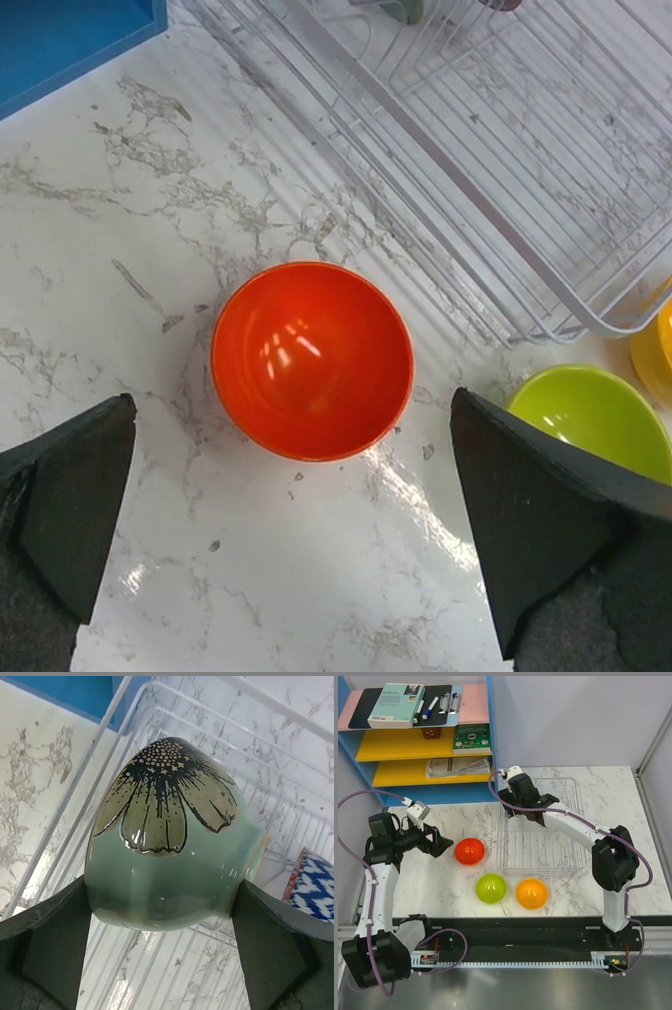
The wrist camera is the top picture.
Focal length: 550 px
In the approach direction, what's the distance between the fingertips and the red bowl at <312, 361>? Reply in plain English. Something like 0.119 m.
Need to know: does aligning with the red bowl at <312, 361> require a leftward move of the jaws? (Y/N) N
